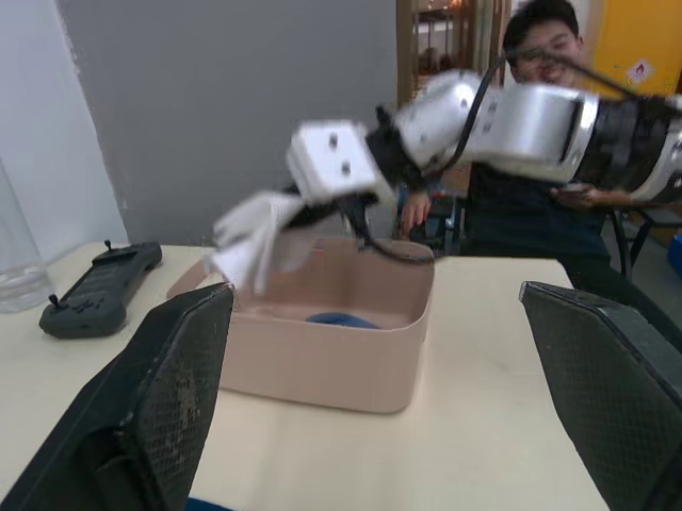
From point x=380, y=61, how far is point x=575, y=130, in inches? Approx. 16.7 in.
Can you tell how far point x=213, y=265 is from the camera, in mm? Approx. 334 mm.
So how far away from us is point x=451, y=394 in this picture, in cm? Approx. 37.1 cm.
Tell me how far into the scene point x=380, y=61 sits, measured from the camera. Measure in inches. Approx. 24.8 in.
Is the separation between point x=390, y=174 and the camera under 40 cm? Yes.
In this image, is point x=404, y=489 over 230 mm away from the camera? Yes.
